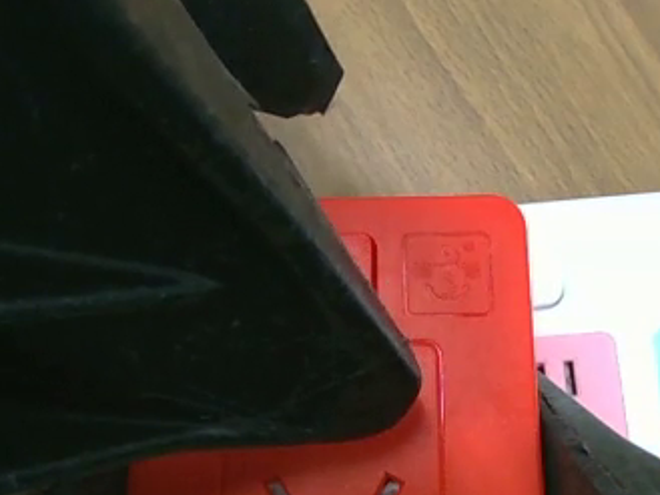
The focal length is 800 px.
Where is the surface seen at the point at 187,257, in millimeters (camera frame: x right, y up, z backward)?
(-11, -1, -65)

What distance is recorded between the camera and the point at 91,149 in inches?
2.15

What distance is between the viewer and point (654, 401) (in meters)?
0.163

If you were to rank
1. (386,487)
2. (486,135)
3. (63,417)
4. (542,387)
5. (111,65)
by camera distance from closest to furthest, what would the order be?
(111,65), (63,417), (386,487), (542,387), (486,135)

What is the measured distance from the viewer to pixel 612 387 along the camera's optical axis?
16.4 centimetres

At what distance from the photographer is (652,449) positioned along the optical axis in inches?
6.31

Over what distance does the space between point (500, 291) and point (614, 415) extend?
6.7 centimetres

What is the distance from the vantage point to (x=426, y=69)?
0.754ft

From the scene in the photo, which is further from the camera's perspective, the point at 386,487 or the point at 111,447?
the point at 386,487

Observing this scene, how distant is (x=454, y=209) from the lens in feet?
0.385

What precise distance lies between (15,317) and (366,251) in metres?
0.063

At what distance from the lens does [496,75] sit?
22.7 cm

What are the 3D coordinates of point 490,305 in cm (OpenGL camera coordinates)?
(2.3, -0.8, -11.3)

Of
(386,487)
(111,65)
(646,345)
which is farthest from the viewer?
(646,345)

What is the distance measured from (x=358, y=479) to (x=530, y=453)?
0.95 inches

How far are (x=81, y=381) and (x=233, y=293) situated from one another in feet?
0.052

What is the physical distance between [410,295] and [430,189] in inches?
4.24

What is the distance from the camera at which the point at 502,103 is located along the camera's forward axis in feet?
0.734

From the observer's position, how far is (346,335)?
81mm

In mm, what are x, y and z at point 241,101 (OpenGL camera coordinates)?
(-7, 12, -64)

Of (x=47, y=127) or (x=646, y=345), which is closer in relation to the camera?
(x=47, y=127)

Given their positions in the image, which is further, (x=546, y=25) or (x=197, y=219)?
(x=546, y=25)
